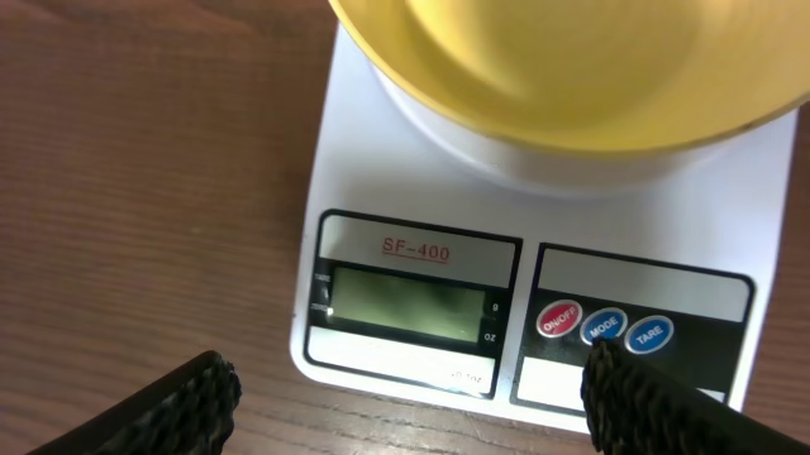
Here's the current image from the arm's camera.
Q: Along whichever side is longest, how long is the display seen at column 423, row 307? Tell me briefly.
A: Maybe 5.1 centimetres.
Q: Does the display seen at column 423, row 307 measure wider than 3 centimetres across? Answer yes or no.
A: No
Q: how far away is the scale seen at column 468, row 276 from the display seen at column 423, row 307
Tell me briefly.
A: About 1.9 centimetres.
